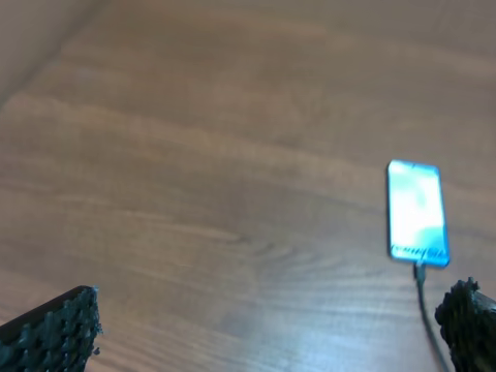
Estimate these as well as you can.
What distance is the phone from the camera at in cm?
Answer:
46.3 cm
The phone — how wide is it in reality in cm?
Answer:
7.8 cm
